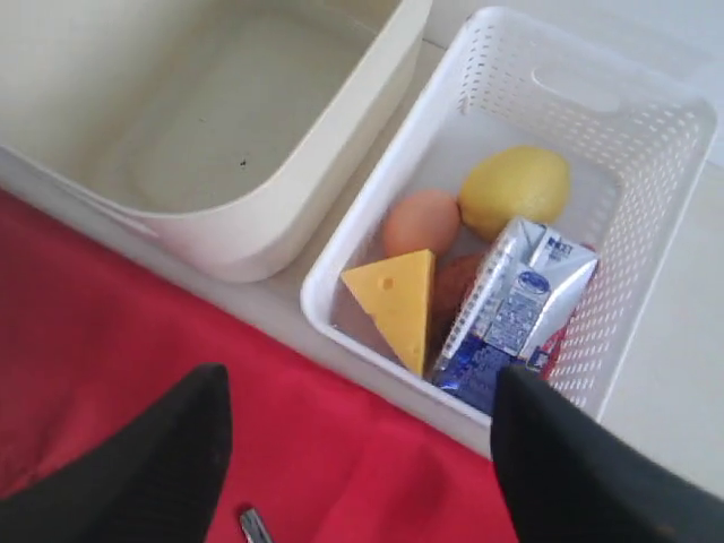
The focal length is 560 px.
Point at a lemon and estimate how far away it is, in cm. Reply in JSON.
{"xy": [515, 190], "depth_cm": 31.5}
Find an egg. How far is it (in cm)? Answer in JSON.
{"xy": [421, 221], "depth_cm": 32.8}
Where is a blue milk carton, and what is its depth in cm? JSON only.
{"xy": [515, 311], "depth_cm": 27.6}
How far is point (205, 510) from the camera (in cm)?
10.3
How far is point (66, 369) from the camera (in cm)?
33.3
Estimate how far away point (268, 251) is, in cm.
30.1
